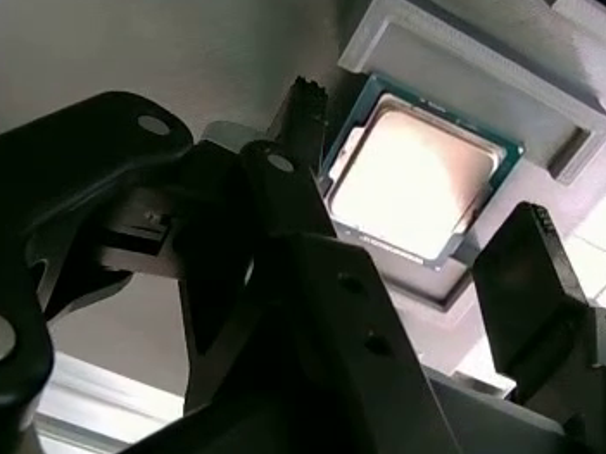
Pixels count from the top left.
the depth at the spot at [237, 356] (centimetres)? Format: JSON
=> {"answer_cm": 9.9}
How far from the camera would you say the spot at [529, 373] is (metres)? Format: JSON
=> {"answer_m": 0.121}
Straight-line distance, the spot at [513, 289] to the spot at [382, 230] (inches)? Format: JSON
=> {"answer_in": 1.3}
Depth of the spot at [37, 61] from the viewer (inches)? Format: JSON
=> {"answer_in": 6.0}
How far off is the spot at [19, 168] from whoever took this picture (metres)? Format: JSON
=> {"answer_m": 0.091}
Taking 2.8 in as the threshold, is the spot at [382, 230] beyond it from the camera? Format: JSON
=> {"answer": true}
